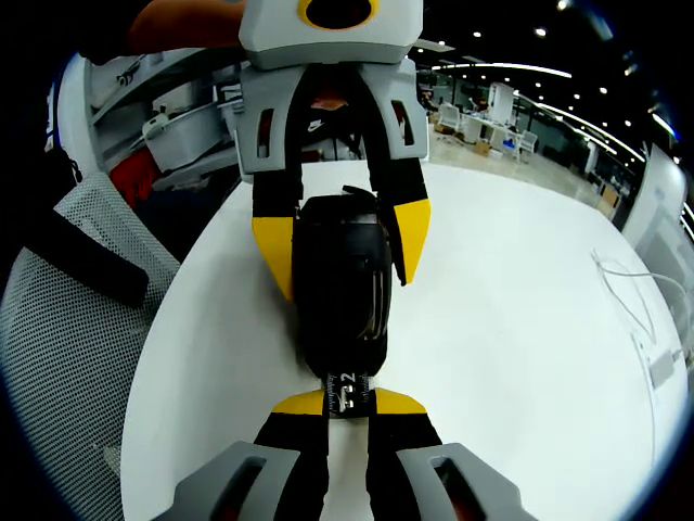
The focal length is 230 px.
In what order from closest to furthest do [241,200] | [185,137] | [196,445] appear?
[196,445]
[241,200]
[185,137]

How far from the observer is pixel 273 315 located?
16.3 cm

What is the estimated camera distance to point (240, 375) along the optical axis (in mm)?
129

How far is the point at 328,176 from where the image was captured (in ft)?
1.29

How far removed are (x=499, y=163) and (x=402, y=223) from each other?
3639 millimetres

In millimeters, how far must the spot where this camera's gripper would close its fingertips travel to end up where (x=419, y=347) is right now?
46

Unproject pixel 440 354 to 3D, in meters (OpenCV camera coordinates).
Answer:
(0.059, 0.051, 0.136)

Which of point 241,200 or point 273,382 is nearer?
point 273,382

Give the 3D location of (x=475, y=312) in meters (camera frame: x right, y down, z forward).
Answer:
(0.096, 0.028, 0.155)

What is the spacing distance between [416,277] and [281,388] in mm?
130

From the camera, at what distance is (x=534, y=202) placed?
0.30 m

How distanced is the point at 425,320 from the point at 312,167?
15.42 inches

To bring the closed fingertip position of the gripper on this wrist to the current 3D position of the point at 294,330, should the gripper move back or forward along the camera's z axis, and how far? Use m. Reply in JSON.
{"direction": "forward", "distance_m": 0.030}

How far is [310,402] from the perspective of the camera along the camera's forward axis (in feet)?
0.29

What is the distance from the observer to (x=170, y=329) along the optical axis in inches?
5.84

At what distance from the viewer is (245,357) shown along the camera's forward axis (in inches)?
5.43

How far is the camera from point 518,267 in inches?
7.29

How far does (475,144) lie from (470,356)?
4126 mm

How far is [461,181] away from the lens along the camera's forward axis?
34.9 cm

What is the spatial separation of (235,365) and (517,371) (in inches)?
7.69

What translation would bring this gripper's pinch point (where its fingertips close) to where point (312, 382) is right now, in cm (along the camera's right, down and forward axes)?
(-2.7, 0.3, 0.3)

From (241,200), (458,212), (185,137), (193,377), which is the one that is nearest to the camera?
(193,377)

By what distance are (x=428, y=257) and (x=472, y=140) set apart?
4175mm

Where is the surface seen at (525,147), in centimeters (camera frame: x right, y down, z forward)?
(327.3, -240.5, 283.8)

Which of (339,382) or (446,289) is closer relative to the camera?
(339,382)

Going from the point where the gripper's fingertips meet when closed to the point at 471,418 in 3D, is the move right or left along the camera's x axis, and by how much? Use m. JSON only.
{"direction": "right", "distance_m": 0.069}
